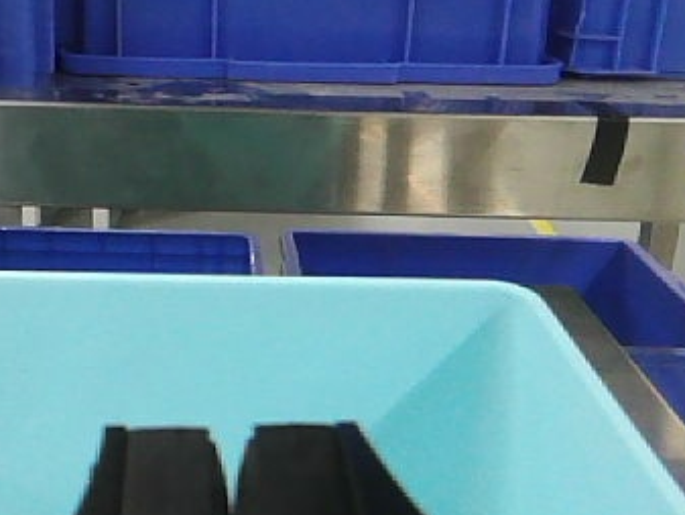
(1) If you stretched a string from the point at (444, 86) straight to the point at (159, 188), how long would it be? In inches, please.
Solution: Approx. 9.7 inches
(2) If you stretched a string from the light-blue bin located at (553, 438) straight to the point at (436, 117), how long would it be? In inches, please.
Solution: Approx. 11.4 inches
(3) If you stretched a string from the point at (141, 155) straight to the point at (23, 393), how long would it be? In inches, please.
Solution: Approx. 9.4 inches
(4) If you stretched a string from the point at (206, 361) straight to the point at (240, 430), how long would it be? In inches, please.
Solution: Approx. 1.1 inches
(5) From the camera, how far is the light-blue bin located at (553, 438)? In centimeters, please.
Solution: Approx. 29.4 centimeters
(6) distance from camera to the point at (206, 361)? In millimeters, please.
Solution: Approx. 327 millimeters
